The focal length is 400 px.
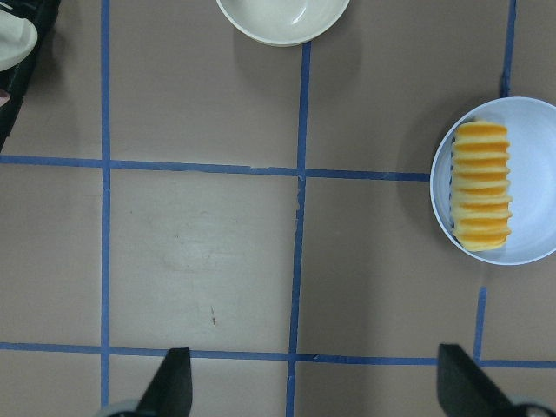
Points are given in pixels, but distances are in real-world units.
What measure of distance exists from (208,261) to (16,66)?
314 millimetres

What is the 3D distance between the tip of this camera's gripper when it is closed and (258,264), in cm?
35.1

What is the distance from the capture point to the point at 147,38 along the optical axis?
0.48 m

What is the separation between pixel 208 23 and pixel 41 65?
20.7cm

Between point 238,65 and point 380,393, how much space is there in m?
0.46

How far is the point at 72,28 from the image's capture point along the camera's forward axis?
1.560 ft

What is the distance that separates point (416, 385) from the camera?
529 millimetres

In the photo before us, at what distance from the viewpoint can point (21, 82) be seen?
0.47m

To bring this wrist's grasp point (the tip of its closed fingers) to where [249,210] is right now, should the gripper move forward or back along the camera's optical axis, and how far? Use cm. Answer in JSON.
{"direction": "forward", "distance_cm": 34.1}

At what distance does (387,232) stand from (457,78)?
20.6 cm

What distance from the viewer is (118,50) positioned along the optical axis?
1.571ft

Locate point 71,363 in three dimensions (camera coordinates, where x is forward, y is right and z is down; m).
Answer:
(0.518, -0.269, 0.198)

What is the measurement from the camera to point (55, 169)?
0.49 metres

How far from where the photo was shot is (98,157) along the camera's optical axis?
49.2 centimetres

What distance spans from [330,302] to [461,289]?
0.17m

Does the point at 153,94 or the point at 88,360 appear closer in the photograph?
the point at 153,94

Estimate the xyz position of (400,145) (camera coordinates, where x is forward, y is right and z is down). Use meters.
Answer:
(0.497, 0.148, -0.080)

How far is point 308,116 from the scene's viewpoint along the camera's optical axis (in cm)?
49.0

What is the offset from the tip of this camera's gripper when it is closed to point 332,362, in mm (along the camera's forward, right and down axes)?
(364, 55, 141)

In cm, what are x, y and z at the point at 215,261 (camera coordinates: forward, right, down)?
(50.7, -8.2, 6.4)

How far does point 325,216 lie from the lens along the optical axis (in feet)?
1.65

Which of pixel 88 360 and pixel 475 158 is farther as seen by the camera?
pixel 88 360

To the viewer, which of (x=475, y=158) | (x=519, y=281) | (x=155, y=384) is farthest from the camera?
(x=519, y=281)

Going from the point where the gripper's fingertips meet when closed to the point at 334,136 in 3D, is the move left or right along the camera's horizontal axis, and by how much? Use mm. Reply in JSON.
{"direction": "right", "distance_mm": 53}

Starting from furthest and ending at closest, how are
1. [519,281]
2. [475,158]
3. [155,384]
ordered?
[519,281]
[475,158]
[155,384]

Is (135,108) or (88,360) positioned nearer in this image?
(135,108)

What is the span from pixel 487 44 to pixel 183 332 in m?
0.52
